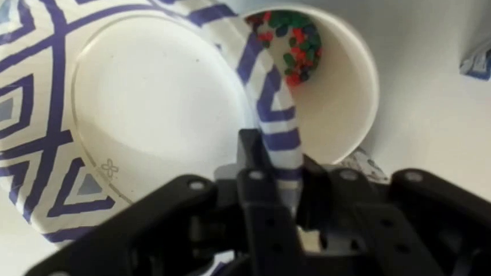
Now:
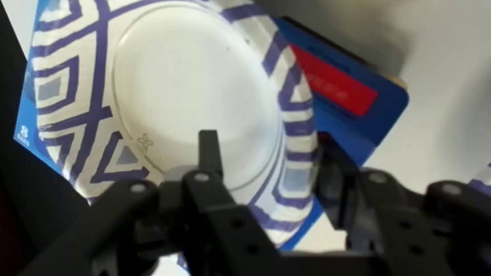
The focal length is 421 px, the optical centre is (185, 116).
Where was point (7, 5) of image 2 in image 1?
out of view
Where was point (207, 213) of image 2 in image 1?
on the gripper
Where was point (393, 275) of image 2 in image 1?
on the gripper
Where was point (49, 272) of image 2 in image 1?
on the gripper
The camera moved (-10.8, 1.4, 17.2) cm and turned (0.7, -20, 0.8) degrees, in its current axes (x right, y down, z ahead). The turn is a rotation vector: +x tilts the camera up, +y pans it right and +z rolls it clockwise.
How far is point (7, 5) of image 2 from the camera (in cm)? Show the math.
Same point in image 1: out of view, so can't triangulate
Depth ≈ 32.0 cm
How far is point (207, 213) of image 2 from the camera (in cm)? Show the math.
Same point in image 1: it moves with the camera, so can't triangulate
Depth ≈ 10.1 cm
